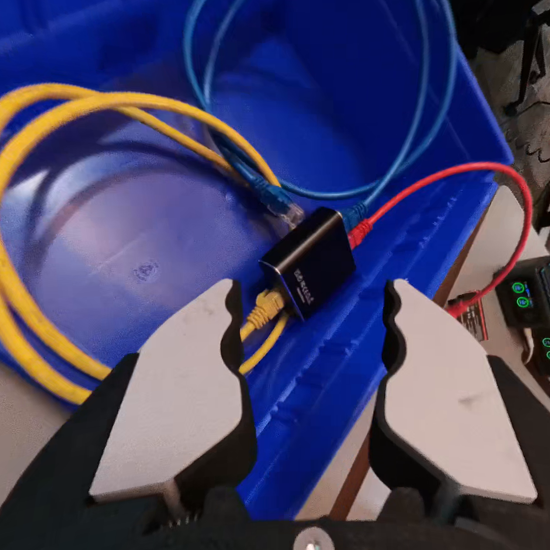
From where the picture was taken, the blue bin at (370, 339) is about 18 centimeters away.
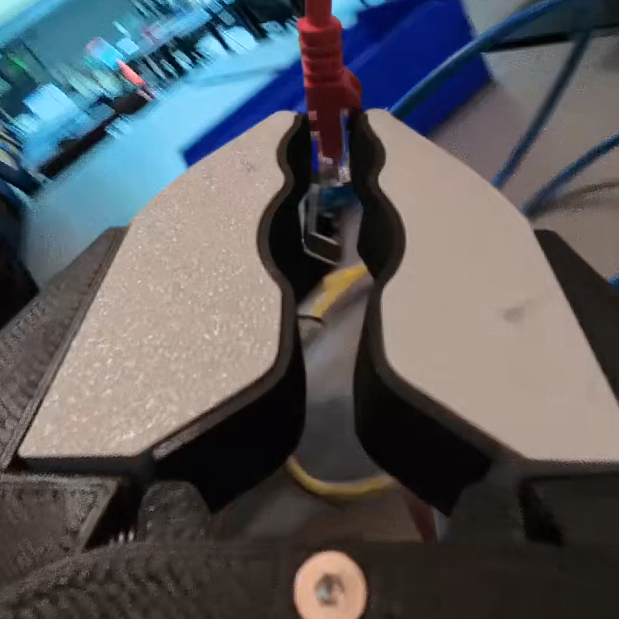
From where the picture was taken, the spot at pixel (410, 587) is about 6 centimeters away.
